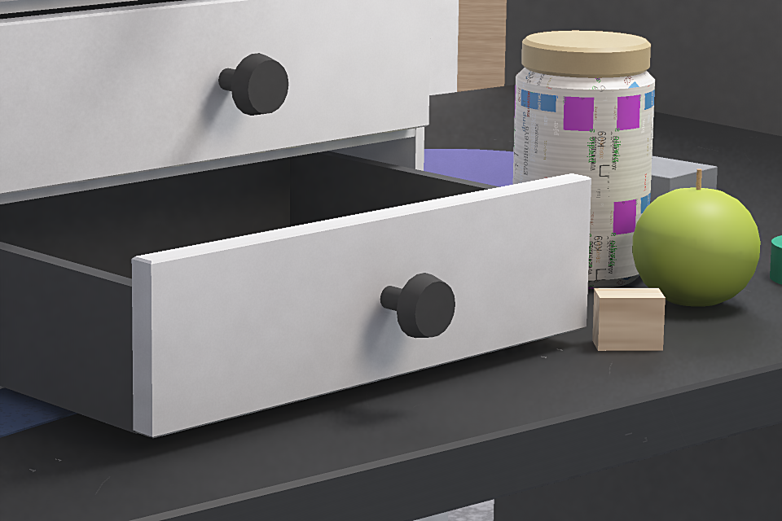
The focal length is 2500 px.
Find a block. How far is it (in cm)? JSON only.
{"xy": [628, 319], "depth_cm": 115.0}
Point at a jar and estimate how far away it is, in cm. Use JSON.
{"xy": [590, 133], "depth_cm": 124.1}
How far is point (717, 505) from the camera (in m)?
1.795
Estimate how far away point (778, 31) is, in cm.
169.0
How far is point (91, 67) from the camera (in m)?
1.064
